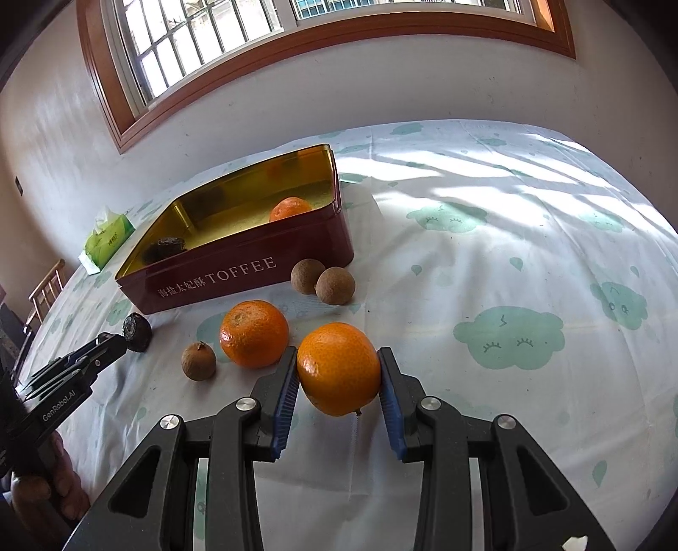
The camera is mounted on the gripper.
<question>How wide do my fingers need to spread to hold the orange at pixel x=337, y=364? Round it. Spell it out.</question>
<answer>three centimetres</answer>
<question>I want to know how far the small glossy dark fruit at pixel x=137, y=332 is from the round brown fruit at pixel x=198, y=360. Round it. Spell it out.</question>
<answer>ten centimetres</answer>
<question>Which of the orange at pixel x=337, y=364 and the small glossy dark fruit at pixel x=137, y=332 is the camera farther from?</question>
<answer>the small glossy dark fruit</answer>
